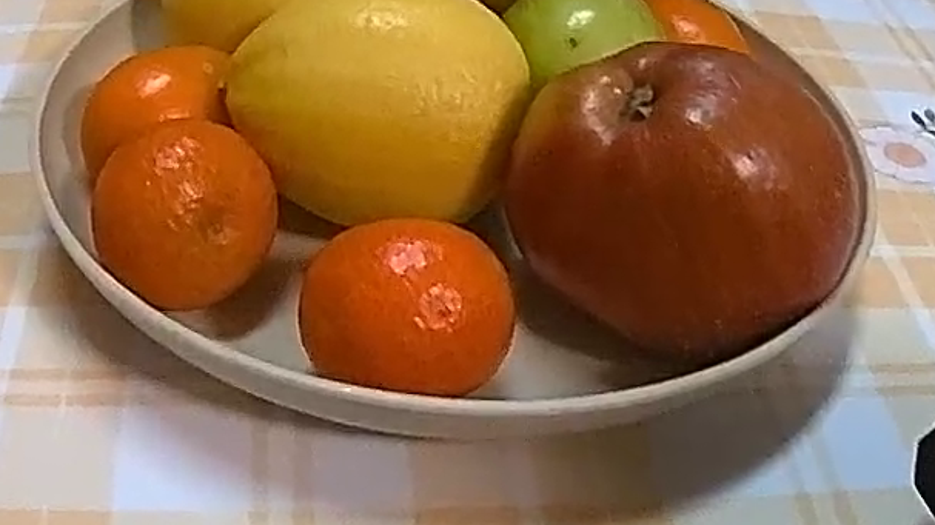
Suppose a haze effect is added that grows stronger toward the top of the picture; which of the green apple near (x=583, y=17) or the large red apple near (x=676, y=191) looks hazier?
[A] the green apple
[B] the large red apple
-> A
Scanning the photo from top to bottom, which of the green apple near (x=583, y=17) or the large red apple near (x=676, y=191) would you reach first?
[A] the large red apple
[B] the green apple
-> B
